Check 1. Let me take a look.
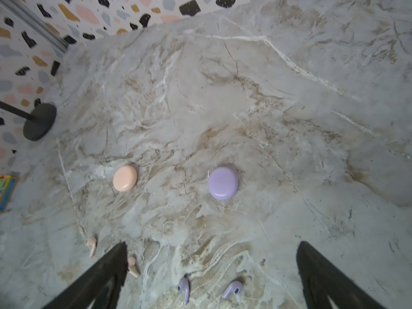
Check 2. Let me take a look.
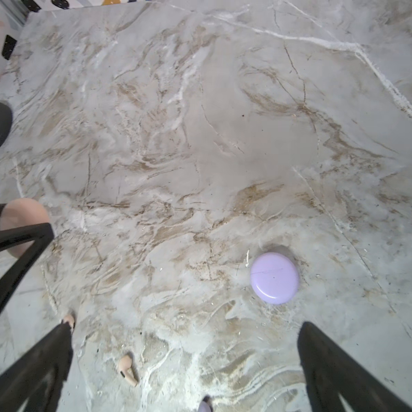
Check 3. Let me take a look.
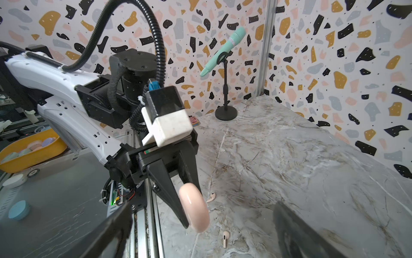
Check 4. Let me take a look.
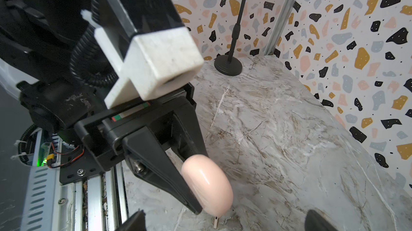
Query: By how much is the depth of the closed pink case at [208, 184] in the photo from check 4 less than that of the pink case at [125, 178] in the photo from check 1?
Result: 217 millimeters
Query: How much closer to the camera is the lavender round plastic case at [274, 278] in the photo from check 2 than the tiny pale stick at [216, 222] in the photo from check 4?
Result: 79 millimeters
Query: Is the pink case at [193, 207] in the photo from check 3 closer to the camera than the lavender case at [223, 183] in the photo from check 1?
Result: yes
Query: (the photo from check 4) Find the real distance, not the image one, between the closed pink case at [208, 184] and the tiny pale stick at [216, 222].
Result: 243 millimeters
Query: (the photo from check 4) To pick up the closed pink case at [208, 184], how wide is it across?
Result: 28 millimeters
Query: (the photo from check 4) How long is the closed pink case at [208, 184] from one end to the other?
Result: 48 millimeters
